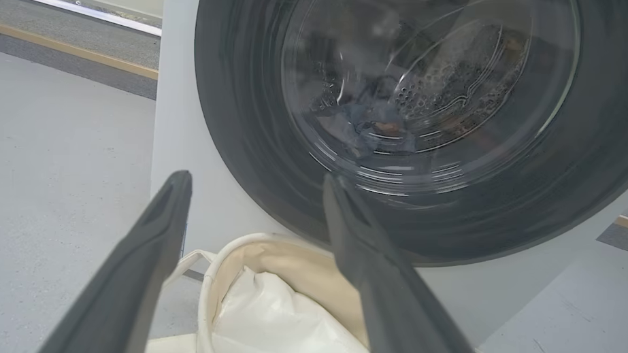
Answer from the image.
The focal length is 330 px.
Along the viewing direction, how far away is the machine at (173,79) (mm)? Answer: 402 millimeters
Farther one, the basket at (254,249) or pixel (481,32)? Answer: the basket at (254,249)
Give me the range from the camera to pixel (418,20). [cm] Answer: 38.2 centimeters
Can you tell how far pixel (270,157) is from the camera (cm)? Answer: 41.9 centimeters
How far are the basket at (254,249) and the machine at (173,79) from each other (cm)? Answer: 27.9 centimeters
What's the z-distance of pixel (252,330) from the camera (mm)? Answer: 503 millimeters
